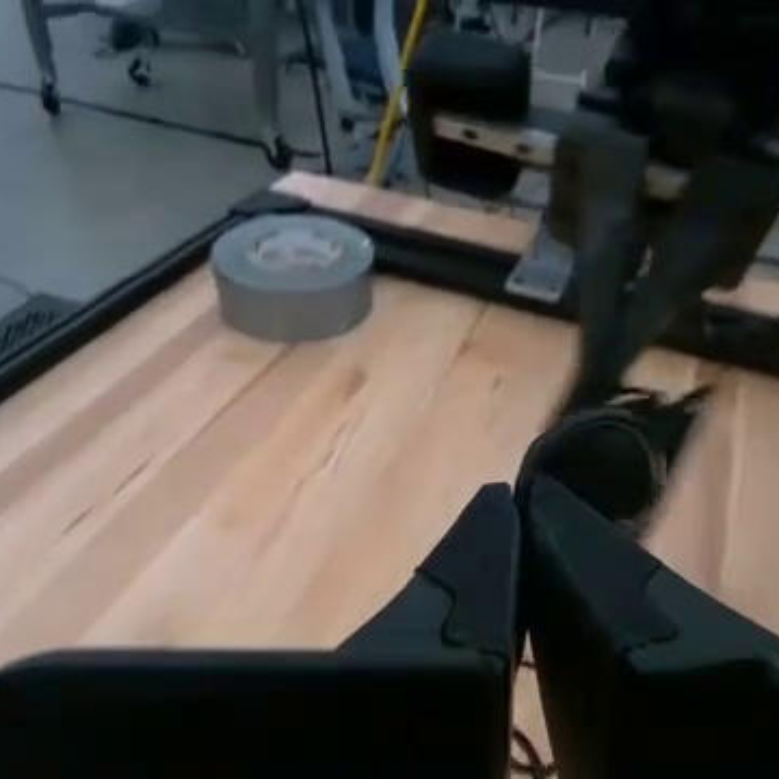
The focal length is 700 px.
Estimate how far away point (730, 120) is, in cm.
21.2
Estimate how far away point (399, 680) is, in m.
0.03
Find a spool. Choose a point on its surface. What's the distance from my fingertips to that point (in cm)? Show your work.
Where the fingertips would meet: pixel (511, 518), depth ≈ 11.0 cm
Spool: pixel (291, 260), depth ≈ 58.6 cm
Ahead = object depth − fingertip depth = 58.6 − 11.0 = 47.6 cm
Right of the fingertips ≈ -14.0 cm
Down from the fingertips ≈ -13.2 cm
Distance = √(ahead² + right² + down²) = √(47.6² + (-14.0)² + (-13.2)²) = 51.3 cm
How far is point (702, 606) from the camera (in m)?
0.07
